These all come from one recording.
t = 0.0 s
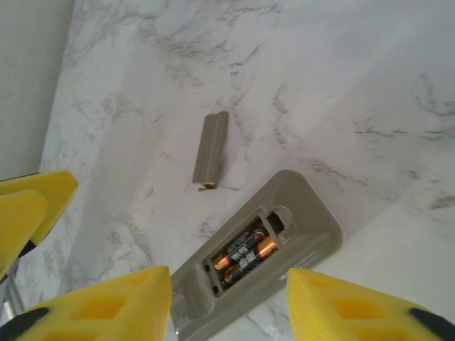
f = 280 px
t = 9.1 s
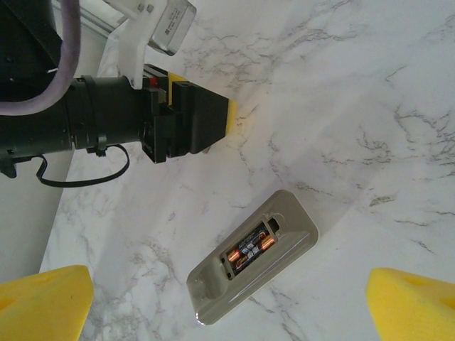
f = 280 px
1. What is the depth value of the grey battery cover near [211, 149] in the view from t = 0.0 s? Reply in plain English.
Roughly 20.2 centimeters from the viewpoint.
